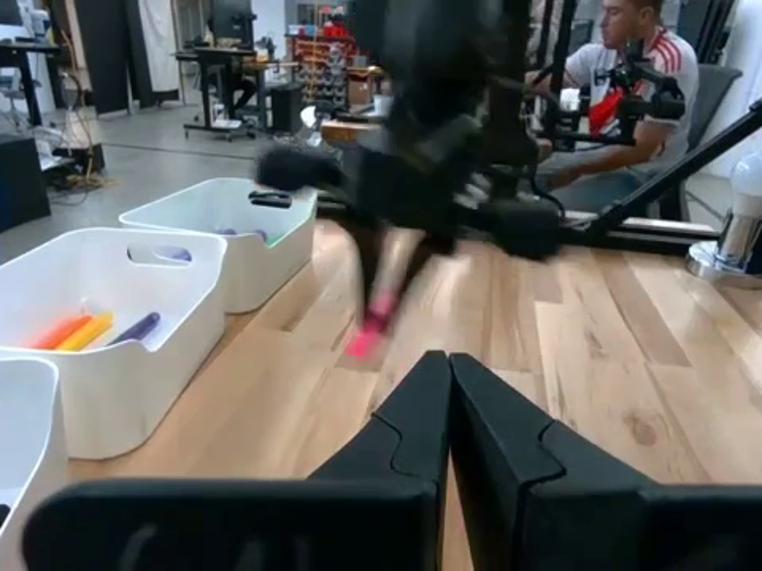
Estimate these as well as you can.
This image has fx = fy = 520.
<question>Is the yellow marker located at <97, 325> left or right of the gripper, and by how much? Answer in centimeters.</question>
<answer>left: 27.6 cm</answer>
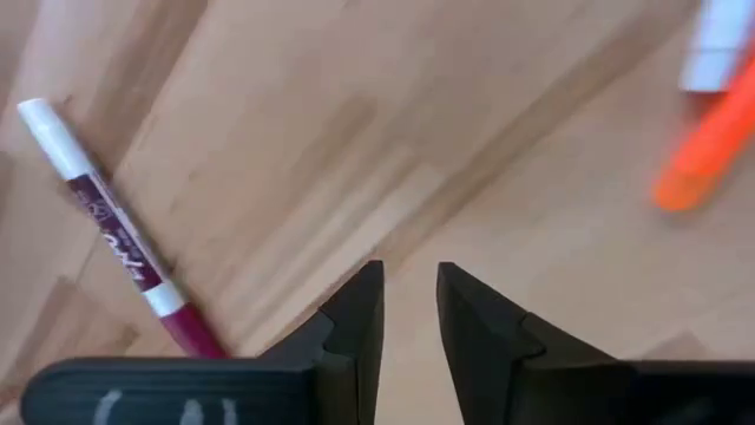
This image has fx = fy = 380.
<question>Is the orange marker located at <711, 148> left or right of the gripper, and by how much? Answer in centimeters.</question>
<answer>right: 7.7 cm</answer>
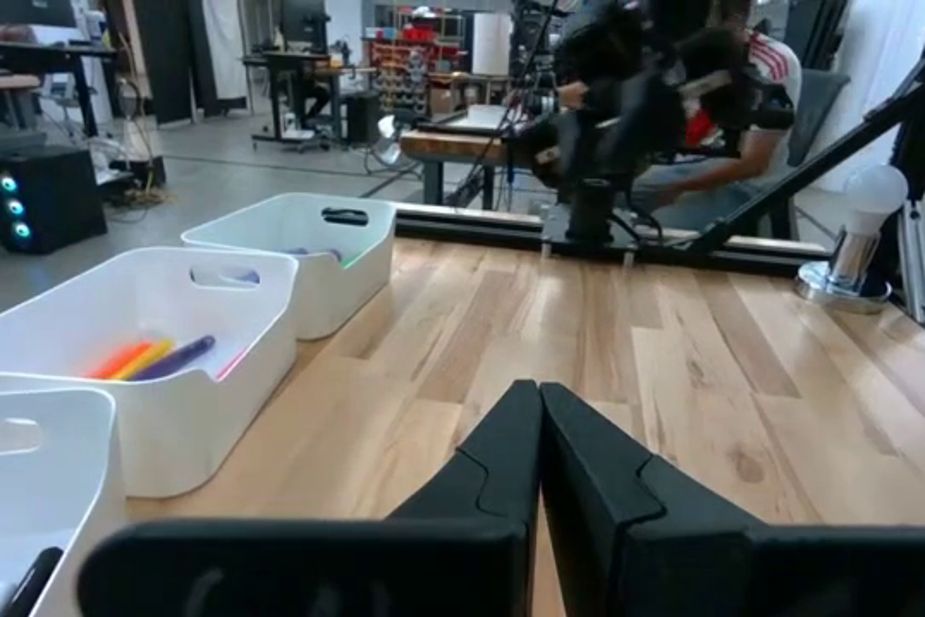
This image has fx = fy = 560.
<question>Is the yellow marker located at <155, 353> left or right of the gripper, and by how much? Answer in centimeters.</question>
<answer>left: 27.8 cm</answer>
